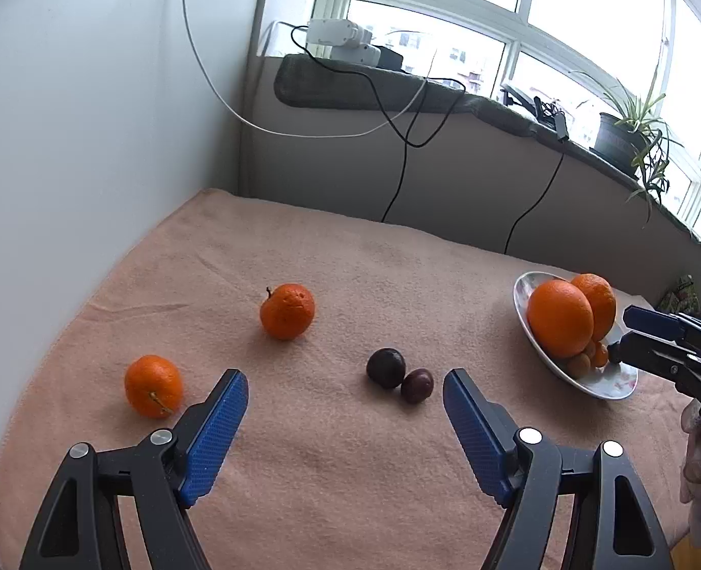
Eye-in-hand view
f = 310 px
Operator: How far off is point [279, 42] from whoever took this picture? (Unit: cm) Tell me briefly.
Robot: The distance from the camera to point [279, 42] is 40.2 cm.
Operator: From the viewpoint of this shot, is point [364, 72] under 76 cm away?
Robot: Yes.
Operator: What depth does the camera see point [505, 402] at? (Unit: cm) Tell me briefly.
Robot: The depth at point [505, 402] is 21.2 cm.
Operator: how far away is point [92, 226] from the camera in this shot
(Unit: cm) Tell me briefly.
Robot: The distance between the lens and point [92, 226] is 18.4 cm.
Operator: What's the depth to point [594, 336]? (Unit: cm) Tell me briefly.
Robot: Point [594, 336] is at a depth of 25.0 cm.
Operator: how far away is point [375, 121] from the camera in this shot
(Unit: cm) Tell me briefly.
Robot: The depth of point [375, 121] is 43.6 cm.
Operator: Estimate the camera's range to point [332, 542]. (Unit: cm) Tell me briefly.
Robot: From the lens, point [332, 542] is about 12.0 cm away.
